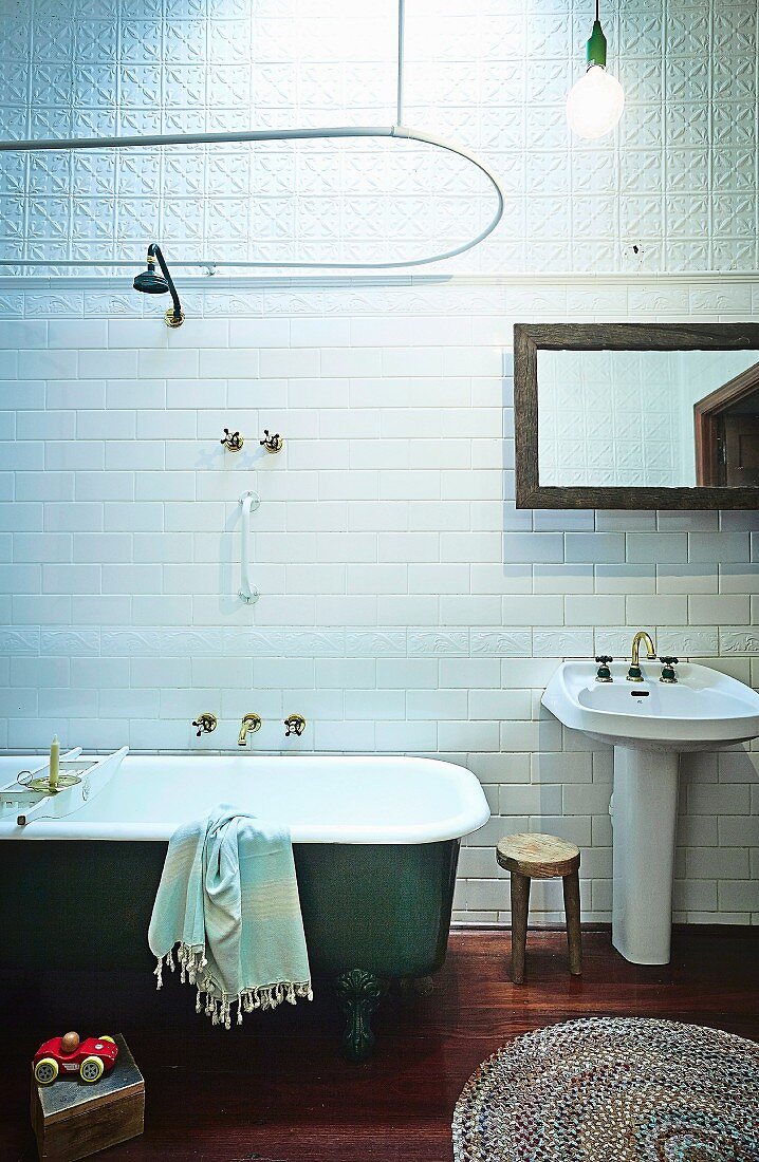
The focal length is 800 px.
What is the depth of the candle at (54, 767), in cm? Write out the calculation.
Edge pixels: (55, 736), (53, 791)
Physical span ~ 16.1 cm
Span in pixels = sqrt((55 - 53)**2 + (791 - 736)**2) = 55 px
Distance = focal length * physical span / span in pixels = 800 * 16.1 / 55 = 234.2 cm
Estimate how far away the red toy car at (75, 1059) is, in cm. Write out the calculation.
Edge pixels: (33, 1059), (118, 1055)
Physical span ~ 19.8 cm
Span in pixels = sqrt((118 - 33)**2 + (1059 - 1055)**2) = 85 px
Distance = focal length * physical span / span in pixels = 800 * 19.8 / 85 = 186.4 cm
